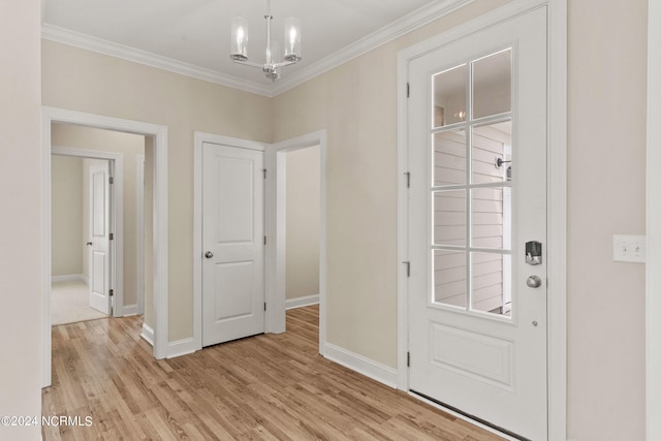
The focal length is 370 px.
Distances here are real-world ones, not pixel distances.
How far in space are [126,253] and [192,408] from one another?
2.99 metres

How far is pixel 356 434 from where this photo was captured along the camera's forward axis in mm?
2123

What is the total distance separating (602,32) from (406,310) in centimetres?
193

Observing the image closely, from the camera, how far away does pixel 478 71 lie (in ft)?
7.41

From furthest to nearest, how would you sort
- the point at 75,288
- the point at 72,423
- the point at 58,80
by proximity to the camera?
1. the point at 75,288
2. the point at 58,80
3. the point at 72,423

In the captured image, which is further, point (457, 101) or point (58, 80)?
point (58, 80)

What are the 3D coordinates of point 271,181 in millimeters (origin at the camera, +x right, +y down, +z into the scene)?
(-645, -426, 3998)

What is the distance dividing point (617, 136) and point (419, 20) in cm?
146

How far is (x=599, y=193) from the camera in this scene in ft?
5.87

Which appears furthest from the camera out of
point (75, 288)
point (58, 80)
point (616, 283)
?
point (75, 288)

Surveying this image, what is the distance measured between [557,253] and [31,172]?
215 centimetres

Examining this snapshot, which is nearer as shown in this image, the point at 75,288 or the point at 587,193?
the point at 587,193

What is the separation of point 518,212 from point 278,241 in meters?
2.56

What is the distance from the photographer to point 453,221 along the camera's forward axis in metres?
2.38

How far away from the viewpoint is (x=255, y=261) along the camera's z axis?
3936 millimetres

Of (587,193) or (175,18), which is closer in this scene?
(587,193)

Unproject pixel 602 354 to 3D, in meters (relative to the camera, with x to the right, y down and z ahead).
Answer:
(1.31, 0.65, 1.77)

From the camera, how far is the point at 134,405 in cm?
245

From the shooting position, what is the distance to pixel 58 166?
7.17 meters

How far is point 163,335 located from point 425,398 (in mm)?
2273

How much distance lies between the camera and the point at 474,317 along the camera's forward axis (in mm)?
2248

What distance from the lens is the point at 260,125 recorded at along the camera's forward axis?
3.96 m

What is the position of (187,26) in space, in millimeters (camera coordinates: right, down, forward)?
(-1059, -1438, 2725)
